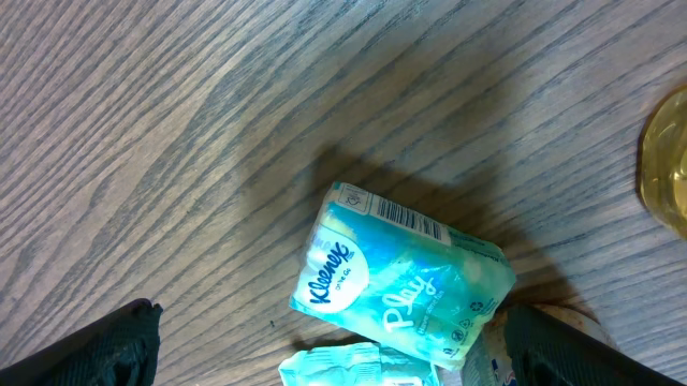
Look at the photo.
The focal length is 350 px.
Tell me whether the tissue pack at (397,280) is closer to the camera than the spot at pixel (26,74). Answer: yes
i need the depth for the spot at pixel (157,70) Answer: 14.0 cm
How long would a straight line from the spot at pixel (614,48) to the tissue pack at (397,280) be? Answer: 10.6 cm
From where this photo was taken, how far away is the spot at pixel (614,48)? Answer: 11.3 cm
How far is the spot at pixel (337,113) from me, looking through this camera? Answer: 13.5 cm
